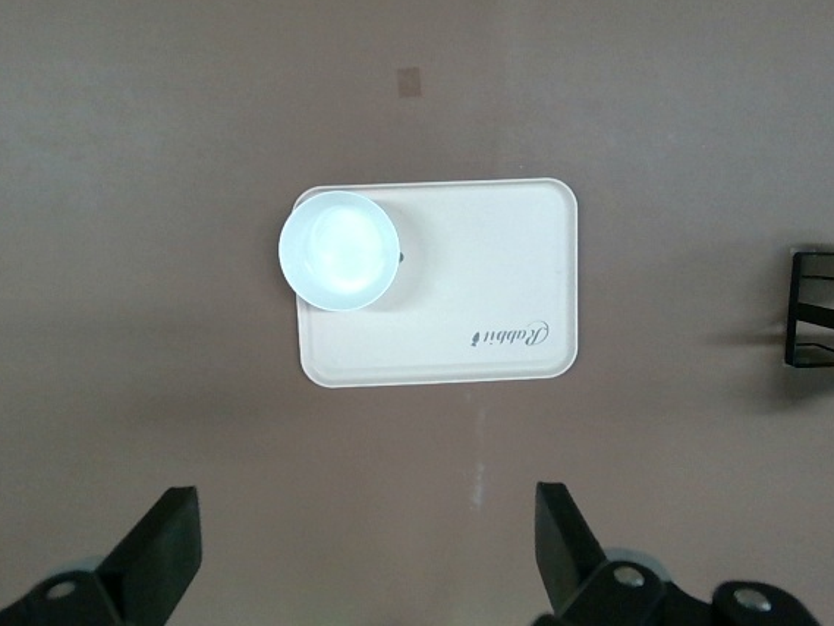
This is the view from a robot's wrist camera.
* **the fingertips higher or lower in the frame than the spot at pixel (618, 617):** higher
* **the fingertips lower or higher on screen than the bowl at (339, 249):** lower
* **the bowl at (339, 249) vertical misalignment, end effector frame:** up: 56 millimeters
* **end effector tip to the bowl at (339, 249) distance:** 446 millimeters
